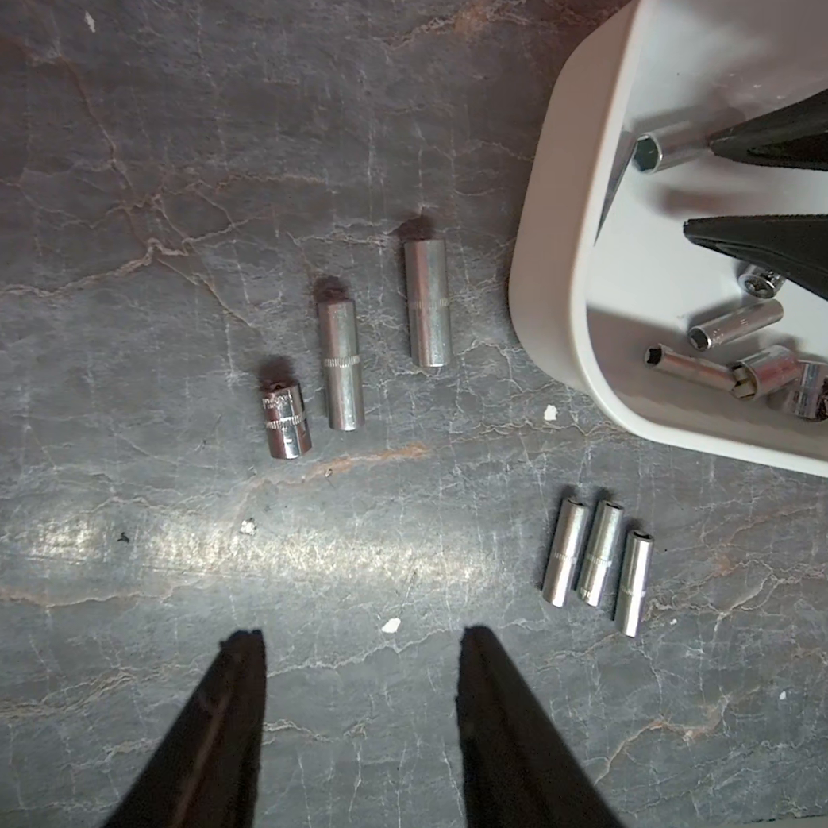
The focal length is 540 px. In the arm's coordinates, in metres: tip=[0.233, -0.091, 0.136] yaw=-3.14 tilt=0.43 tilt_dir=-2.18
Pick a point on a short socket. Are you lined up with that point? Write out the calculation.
Short socket: at (288, 437)
Going straight down, the gripper lands at: (281, 454)
Gap right in the image ≈ 0.002 m
Gap up in the image ≈ 0.007 m
Image right, in the arm's axes = (cos(yaw), sin(yaw)) = (cos(-3.14), sin(-3.14)) = (-1.000, -0.002)
Image up, in the arm's axes = (-sin(yaw), cos(yaw)) = (0.002, -1.000)
Move = gap right · image right + gap up · image up = 0.002 · (-1.000, -0.002) + 0.007 · (0.002, -1.000) = (-0.002, -0.007) m
Target = tip + move = (0.233, -0.091) + (-0.002, -0.007) = (0.231, -0.098) m
Length of the move = √((-0.002)² + (-0.007)²) = 0.007 m
Lined up (within 0.02 m)? 0.007 < 0.02, so yes
